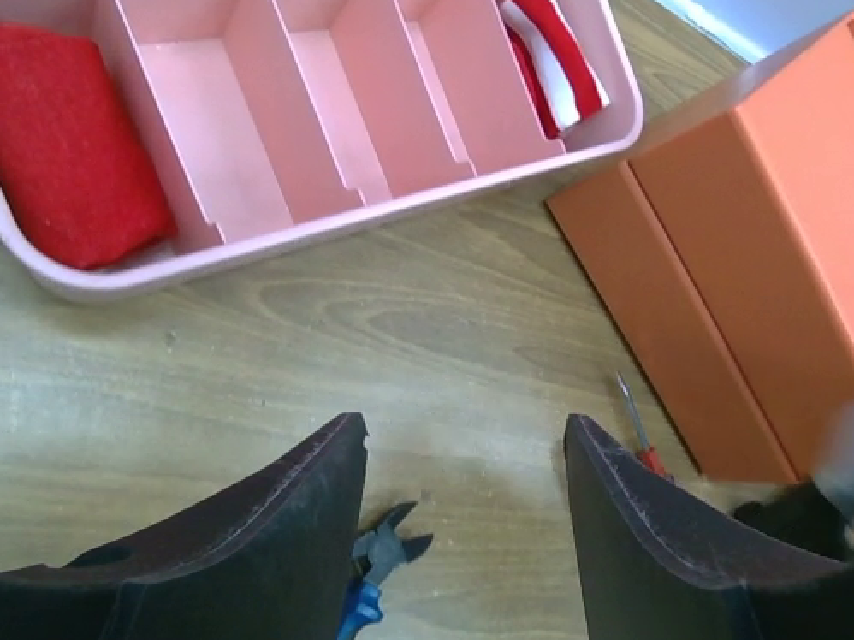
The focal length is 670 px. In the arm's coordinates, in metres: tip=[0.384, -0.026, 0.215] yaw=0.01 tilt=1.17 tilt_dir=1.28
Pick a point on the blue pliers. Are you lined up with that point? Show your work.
Blue pliers: pixel (380, 550)
Spot straight below the gripper: (238, 458)
Gap right in the image ≈ 0.066 m
Gap up in the image ≈ -0.043 m
Image right, in the arm's axes = (cos(yaw), sin(yaw)) = (cos(0.01), sin(0.01)) = (1.000, 0.010)
Image up, in the arm's axes = (-sin(yaw), cos(yaw)) = (-0.010, 1.000)
Move = gap right * image right + gap up * image up = 0.066 * (1.000, 0.010) + (-0.043) * (-0.010, 1.000) = (0.066, -0.042) m
Goal = tip + move = (0.384, -0.026) + (0.066, -0.042) = (0.450, -0.068) m
Distance to move = sqrt(0.066^2 + (-0.042)^2) = 0.078 m
Lined up (within 0.02 m)? 0.078 >= 0.02, so no
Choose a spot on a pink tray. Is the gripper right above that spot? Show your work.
Pink tray: pixel (346, 115)
Spot straight below the gripper: (238, 458)
Gap right in the image ≈ 0.041 m
Gap up in the image ≈ 0.183 m
Image right, in the arm's axes = (cos(yaw), sin(yaw)) = (cos(0.01), sin(0.01)) = (1.000, 0.010)
Image up, in the arm's axes = (-sin(yaw), cos(yaw)) = (-0.010, 1.000)
Move = gap right * image right + gap up * image up = 0.041 * (1.000, 0.010) + 0.183 * (-0.010, 1.000) = (0.039, 0.183) m
Goal = tip + move = (0.384, -0.026) + (0.039, 0.183) = (0.423, 0.157) m
Distance to move = sqrt(0.039^2 + 0.183^2) = 0.187 m
Lined up (within 0.02 m)? 0.187 >= 0.02, so no
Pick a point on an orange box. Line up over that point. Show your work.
Orange box: pixel (769, 252)
Spot straight below the gripper: (238, 458)
Gap right in the image ≈ 0.220 m
Gap up in the image ≈ 0.102 m
Image right, in the arm's axes = (cos(yaw), sin(yaw)) = (cos(0.01), sin(0.01)) = (1.000, 0.010)
Image up, in the arm's axes = (-sin(yaw), cos(yaw)) = (-0.010, 1.000)
Move = gap right * image right + gap up * image up = 0.220 * (1.000, 0.010) + 0.102 * (-0.010, 1.000) = (0.219, 0.104) m
Goal = tip + move = (0.384, -0.026) + (0.219, 0.104) = (0.603, 0.078) m
Distance to move = sqrt(0.219^2 + 0.104^2) = 0.242 m
Already lined up (within 0.02 m)? 0.242 >= 0.02, so no
